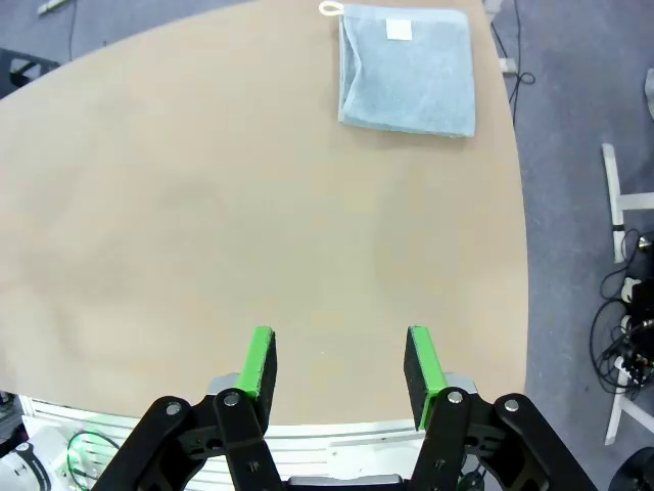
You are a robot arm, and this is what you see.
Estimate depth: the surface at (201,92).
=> Approximately 45.2 cm
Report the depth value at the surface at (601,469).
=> Approximately 130.0 cm
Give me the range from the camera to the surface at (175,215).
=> Approximately 46.4 cm
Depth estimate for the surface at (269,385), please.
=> Approximately 12.7 cm
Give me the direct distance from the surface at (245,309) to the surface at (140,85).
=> Approximately 36.1 cm
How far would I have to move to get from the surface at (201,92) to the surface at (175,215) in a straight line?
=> Approximately 17.1 cm
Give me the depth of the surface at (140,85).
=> Approximately 45.9 cm
